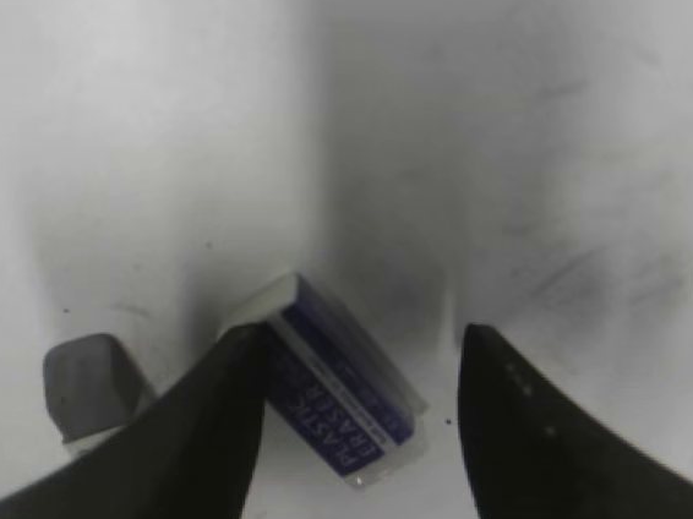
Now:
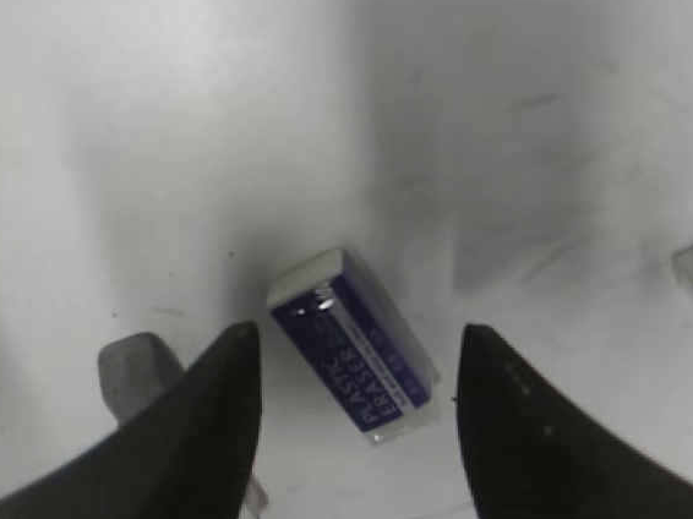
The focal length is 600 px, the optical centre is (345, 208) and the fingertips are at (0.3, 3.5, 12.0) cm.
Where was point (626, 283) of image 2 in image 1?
[645, 303]
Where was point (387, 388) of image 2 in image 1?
[363, 426]
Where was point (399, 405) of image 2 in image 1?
[379, 444]
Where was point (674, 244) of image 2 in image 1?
out of view
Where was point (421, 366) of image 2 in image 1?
[401, 398]
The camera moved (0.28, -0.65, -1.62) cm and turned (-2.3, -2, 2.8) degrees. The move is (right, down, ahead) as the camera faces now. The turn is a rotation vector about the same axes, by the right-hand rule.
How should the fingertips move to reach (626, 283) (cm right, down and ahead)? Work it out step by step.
Match in image 1: (645, 303)
Lens distortion: small
Corrected for the turn = (645, 303) rotated by (2.3, 2, -2.8) degrees = (674, 265)
Shift in x = 674 - 626 = 48 px
Pixels from centre = 674 - 345 = 329 px
Depth = (focal length · move right - pixels from centre · move ahead) / shift = (600 · 0.28 - 329 · (-1.62)) / 48 = (168 - (-532.98)) / 48 = 700.98 / 48 = 14.6 cm
Right of the camera = (x - centre x) · depth / focal length = (626 - 345) · 14.6 / 600 = 6.8 cm
Down from the camera = (y - centre y) · depth / focal length = (283 - 208) · 14.6 / 600 = 1.8 cm
Offset = (right, down, depth) - fingertips = (6.8, 1.8, 14.6) - (0.3, 3.5, 12.0) = (6.5, -1.7, 2.6) cm
Between the fingers? no
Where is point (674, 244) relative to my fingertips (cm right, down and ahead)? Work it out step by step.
Match in image 1: out of view, so can't triangulate
Depth by eye ≈ 14.4 cm
Right of the camera = (x - centre x) · depth / focal length = (674 - 345) · 14.4 / 600 = 7.9 cm
Down from the camera = (y - centre y) · depth / focal length = (244 - 208) · 14.4 / 600 = 0.9 cm
Offset = (right, down, depth) - fingertips = (7.9, 0.9, 14.4) - (0.3, 3.5, 12.0) = (7.6, -2.6, 2.4) cm
Between the fingers? no
